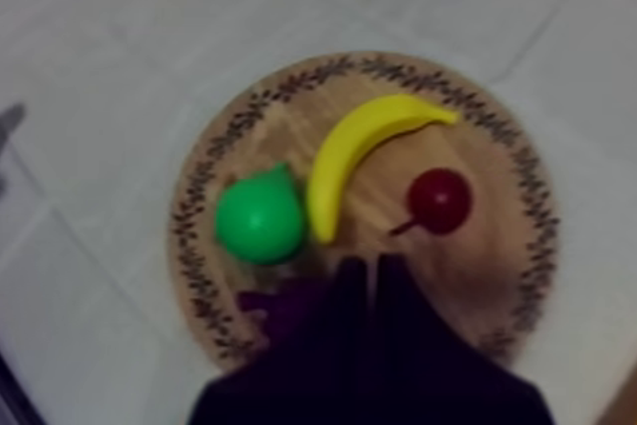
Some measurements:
Is a rightward sweep from the image centre the one that risks meeting the red fruit at [440, 198]? Yes
Trading the positions of the red fruit at [440, 198] and the pear, which of them, the pear or the red fruit at [440, 198], moves to the right? The pear
Listing them left to right as the camera sees them, which should I name first, the pear or the banana? The pear
Suppose the round wooden board at [481, 266] gets nudged to the right in the picture; would it end up more centred? No
